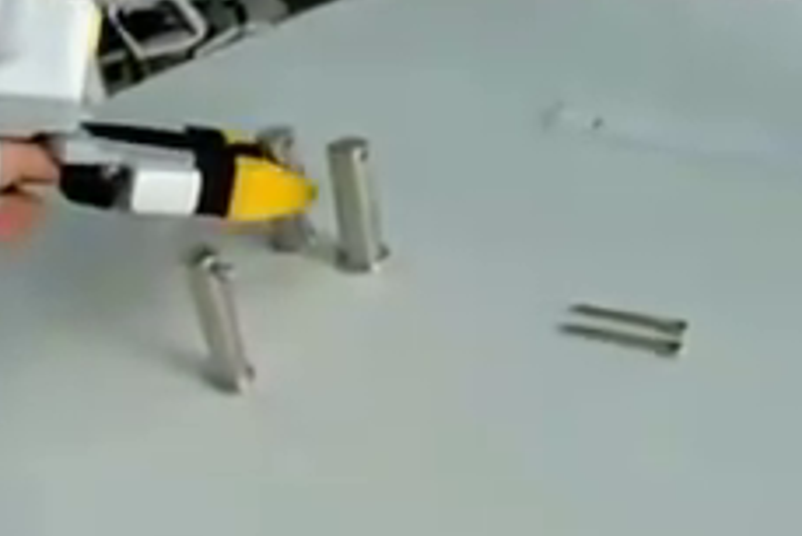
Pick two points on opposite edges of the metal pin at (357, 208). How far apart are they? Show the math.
Actual size ≈ 6.7 cm
Edges: (351, 137), (364, 270)
Size in the image = √((364 − 351)² + (270 − 137)²) = 134 px
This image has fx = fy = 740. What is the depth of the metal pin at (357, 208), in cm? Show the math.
Depth = focal length × actual size ÷ size in the image = 740 × 6.7 ÷ 134 = 37.0 cm
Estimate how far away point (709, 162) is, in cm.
41.3
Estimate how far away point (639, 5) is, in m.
0.784
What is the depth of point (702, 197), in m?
0.380
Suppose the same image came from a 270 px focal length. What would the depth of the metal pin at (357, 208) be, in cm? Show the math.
Depth = focal length × actual size ÷ size in the image = 270 × 6.7 ÷ 134 = 13.5 cm
